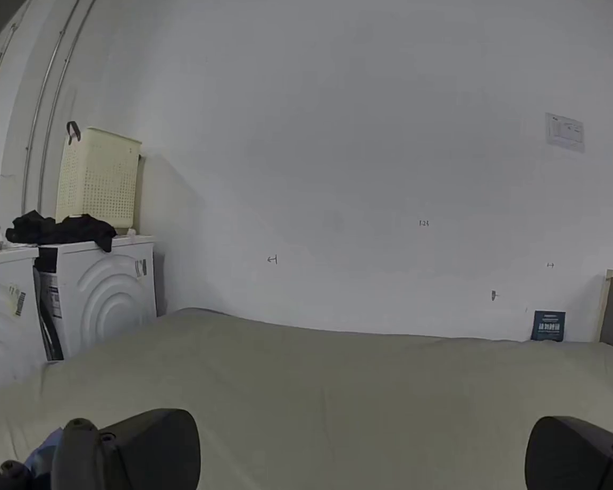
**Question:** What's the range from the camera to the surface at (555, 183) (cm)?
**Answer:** I'd say 100.5 cm.

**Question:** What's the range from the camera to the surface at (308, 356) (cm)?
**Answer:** I'd say 91.6 cm.

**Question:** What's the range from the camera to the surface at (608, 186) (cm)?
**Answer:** I'd say 91.5 cm.

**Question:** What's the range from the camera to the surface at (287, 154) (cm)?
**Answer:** I'd say 132.2 cm.

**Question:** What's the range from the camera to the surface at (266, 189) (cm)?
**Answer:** I'd say 135.1 cm.

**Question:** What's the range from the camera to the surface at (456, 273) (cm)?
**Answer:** I'd say 114.2 cm.

